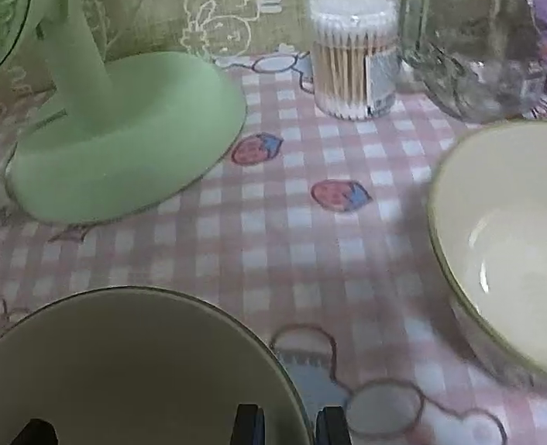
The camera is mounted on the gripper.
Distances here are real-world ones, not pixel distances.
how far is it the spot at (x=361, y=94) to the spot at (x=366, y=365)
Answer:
17.4 cm.
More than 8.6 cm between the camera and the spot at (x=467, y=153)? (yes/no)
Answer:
Yes.
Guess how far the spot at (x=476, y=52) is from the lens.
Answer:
25.8 cm.
